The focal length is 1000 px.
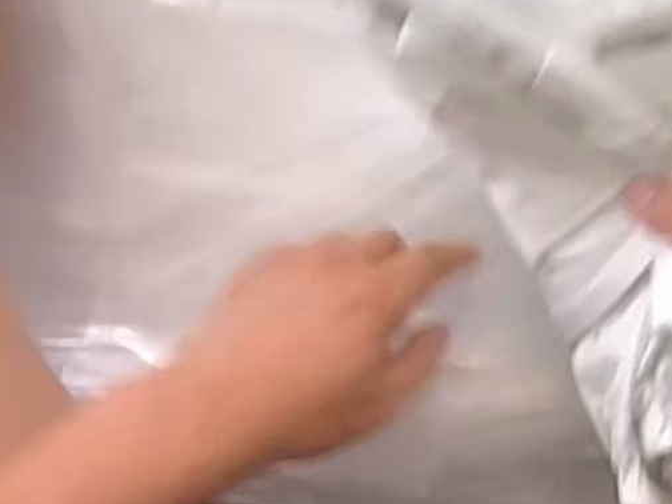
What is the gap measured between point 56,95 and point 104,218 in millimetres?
76

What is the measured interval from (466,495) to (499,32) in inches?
9.85

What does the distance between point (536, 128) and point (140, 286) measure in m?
0.238

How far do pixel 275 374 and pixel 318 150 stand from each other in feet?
0.605

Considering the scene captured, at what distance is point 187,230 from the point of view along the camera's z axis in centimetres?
58.2

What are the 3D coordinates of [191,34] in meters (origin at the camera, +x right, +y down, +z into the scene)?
(-0.074, -0.119, 0.589)

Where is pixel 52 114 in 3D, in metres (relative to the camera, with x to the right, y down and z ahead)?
(-0.150, -0.075, 0.613)

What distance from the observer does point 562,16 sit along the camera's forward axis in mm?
455

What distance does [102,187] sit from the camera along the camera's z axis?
594 millimetres

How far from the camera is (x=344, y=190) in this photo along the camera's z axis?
571mm

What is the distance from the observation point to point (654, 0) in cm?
46.8

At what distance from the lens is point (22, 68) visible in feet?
2.016

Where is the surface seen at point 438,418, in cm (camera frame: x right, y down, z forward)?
(5.6, 9.0, 54.0)

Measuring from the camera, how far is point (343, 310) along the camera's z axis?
0.449 m

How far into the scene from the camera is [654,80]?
1.446ft

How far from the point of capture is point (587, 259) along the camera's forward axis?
492mm

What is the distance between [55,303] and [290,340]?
7.74 inches
